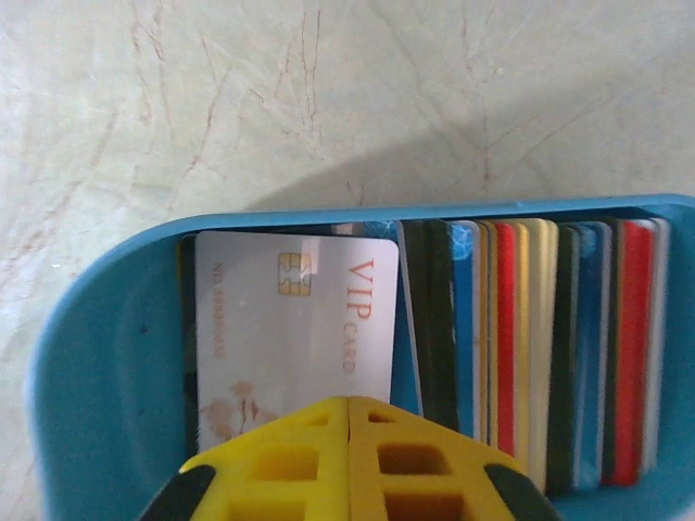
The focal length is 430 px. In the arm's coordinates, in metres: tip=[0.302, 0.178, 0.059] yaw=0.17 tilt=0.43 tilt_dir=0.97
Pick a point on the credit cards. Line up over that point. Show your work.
Credit cards: at (521, 327)
Spot straight below the gripper: (322, 379)
Offset right in the image: about 0.057 m
Offset up in the image: about 0.011 m
Image right, in the arm's axes = (cos(yaw), sin(yaw)) = (cos(0.17), sin(0.17)) = (0.986, 0.169)
Image up, in the arm's axes = (-sin(yaw), cos(yaw)) = (-0.169, 0.986)
Move = offset right * image right + offset up * image up = 0.057 * (0.986, 0.169) + 0.011 * (-0.169, 0.986) = (0.054, 0.020) m
Goal = tip + move = (0.302, 0.178) + (0.054, 0.020) = (0.356, 0.198) m
Length of the move = sqrt(0.054^2 + 0.020^2) = 0.058 m
Lined up before moving (within 0.02 m)? 0.058 >= 0.02, so no
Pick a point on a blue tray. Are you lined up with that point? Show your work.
Blue tray: at (99, 380)
Spot straight below the gripper: (322, 379)
Offset right in the image: about -0.055 m
Offset up in the image: about 0.003 m
Image right, in the arm's axes = (cos(yaw), sin(yaw)) = (cos(0.17), sin(0.17)) = (0.986, 0.169)
Image up, in the arm's axes = (-sin(yaw), cos(yaw)) = (-0.169, 0.986)
Move = offset right * image right + offset up * image up = -0.055 * (0.986, 0.169) + 0.003 * (-0.169, 0.986) = (-0.055, -0.006) m
Goal = tip + move = (0.302, 0.178) + (-0.055, -0.006) = (0.247, 0.172) m
Length of the move = sqrt((-0.055)^2 + (-0.006)^2) = 0.055 m
Lined up (within 0.02 m)? 0.055 >= 0.02, so no
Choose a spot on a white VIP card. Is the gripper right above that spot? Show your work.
White VIP card: at (294, 315)
Spot straight below the gripper: (322, 379)
Offset right in the image: about -0.006 m
Offset up in the image: about 0.017 m
Image right, in the arm's axes = (cos(yaw), sin(yaw)) = (cos(0.17), sin(0.17)) = (0.986, 0.169)
Image up, in the arm's axes = (-sin(yaw), cos(yaw)) = (-0.169, 0.986)
Move = offset right * image right + offset up * image up = -0.006 * (0.986, 0.169) + 0.017 * (-0.169, 0.986) = (-0.009, 0.016) m
Goal = tip + move = (0.302, 0.178) + (-0.009, 0.016) = (0.293, 0.194) m
Length of the move = sqrt((-0.009)^2 + 0.016^2) = 0.018 m
Lined up (within 0.02 m)? 0.018 < 0.02, so yes
